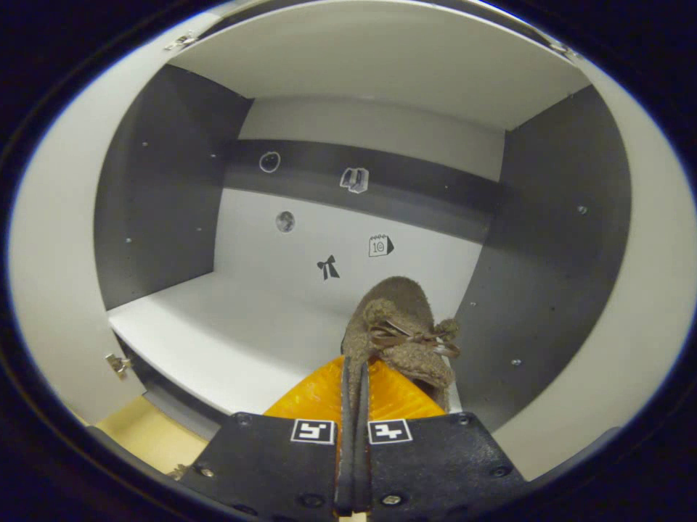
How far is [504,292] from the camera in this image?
22.6cm

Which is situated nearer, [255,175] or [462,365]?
[462,365]

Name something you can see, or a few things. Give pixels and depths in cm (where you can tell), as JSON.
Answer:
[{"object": "brown shoe", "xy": [398, 330]}, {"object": "shoe cabinet", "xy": [170, 182], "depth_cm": 26.9}]

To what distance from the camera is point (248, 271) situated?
0.435m

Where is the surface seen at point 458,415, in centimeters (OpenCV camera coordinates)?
(4.1, 6.5, 6.1)

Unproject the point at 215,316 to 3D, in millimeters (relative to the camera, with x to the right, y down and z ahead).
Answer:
(-208, 97, 312)

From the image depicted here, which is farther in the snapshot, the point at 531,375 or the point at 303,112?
the point at 303,112

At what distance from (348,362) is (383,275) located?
0.848 feet

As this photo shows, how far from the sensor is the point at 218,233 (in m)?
0.435

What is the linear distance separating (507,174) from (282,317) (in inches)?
17.63

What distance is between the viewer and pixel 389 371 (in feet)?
0.390

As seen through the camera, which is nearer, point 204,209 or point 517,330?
point 517,330

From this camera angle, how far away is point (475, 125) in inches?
11.10

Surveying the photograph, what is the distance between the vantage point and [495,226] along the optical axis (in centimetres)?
29.6

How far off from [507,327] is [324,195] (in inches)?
13.36

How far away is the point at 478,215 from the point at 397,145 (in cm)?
18.2

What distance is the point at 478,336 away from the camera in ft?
0.846

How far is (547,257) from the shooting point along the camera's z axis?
15.6cm
